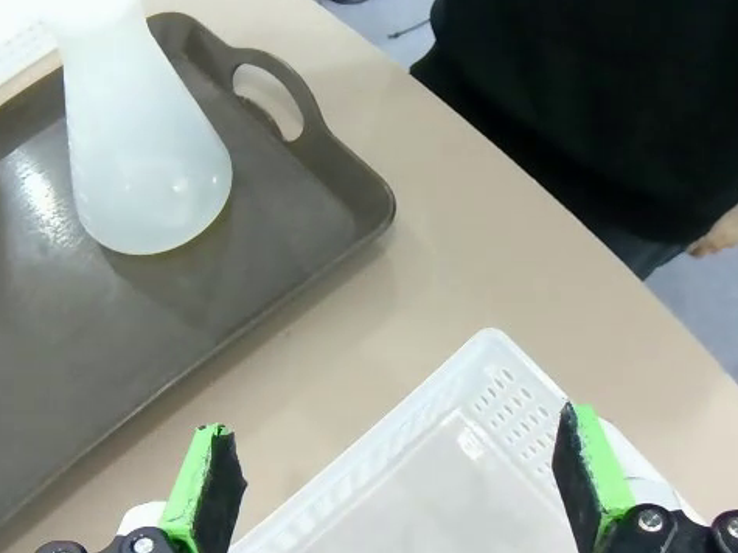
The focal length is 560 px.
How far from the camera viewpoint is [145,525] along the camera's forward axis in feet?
0.298

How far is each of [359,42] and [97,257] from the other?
269 millimetres

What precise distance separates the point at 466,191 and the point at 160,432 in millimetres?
247

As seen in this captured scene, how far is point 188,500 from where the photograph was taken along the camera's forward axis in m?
0.100

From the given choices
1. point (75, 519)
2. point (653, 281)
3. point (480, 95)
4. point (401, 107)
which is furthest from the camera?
point (653, 281)

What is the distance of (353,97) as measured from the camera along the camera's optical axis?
0.411 meters

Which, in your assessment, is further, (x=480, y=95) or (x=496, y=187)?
(x=480, y=95)

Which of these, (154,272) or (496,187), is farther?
(496,187)

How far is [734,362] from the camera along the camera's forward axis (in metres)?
1.192

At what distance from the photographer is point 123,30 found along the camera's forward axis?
0.215 m

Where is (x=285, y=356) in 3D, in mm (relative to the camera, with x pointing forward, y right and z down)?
(315, -48, 45)

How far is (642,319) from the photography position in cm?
33.7

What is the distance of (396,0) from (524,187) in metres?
1.645

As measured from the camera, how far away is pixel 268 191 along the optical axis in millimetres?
361

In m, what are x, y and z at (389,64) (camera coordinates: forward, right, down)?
(0.431, 0.015, -0.171)

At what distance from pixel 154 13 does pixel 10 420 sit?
37.5 centimetres

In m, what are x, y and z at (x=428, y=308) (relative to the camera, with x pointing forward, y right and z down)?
(0.333, 0.035, 0.019)

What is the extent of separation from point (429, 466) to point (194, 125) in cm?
22.7

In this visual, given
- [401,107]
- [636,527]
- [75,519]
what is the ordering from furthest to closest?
[401,107]
[75,519]
[636,527]

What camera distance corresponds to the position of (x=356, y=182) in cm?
35.1

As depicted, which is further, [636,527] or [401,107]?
[401,107]

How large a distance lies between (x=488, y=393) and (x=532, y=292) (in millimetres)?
93

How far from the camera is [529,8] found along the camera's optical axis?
38.4cm
